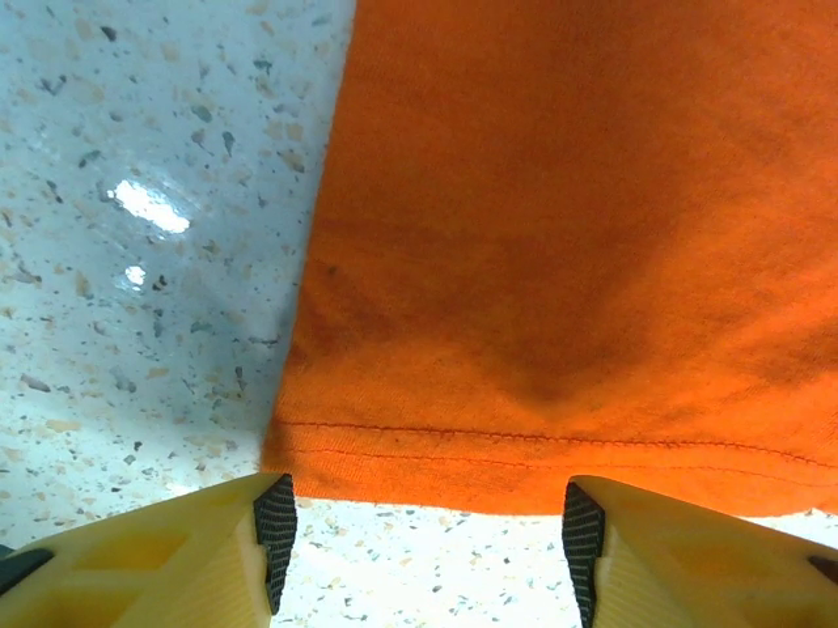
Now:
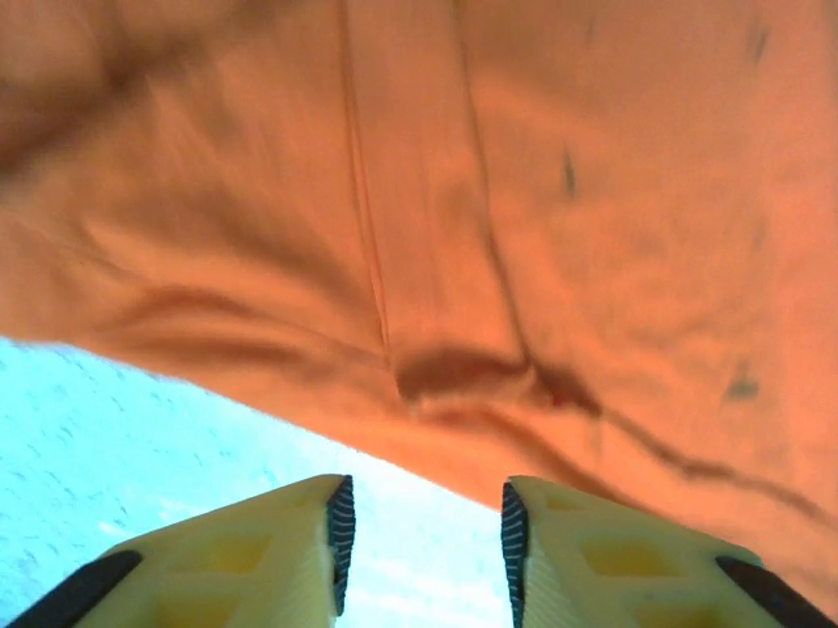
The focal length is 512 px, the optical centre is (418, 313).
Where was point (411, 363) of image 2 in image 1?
out of view
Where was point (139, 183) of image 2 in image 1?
out of view
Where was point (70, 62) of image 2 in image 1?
out of view
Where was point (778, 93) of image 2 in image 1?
out of view
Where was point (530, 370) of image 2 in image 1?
out of view
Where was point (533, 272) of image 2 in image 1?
out of view
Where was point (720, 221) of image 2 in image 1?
out of view
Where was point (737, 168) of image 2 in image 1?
out of view
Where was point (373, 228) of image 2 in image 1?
out of view
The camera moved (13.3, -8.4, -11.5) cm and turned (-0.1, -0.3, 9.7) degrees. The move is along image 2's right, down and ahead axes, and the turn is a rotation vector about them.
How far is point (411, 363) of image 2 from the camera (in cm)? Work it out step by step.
Match in image 1: out of view, so can't triangulate
Depth ~ 20.7 cm
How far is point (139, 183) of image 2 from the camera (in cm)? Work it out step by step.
Match in image 1: out of view, so can't triangulate
Depth ~ 16.4 cm
